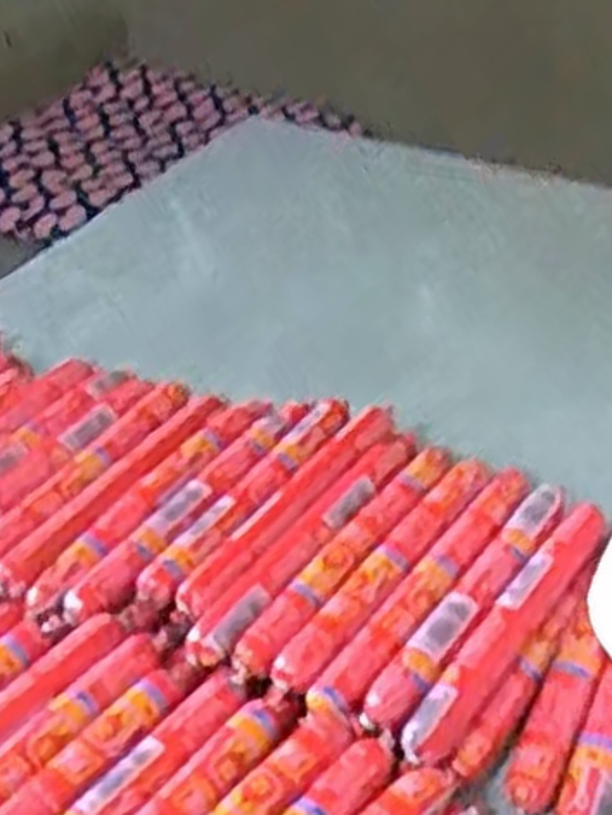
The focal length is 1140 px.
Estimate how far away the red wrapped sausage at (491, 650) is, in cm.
47.7
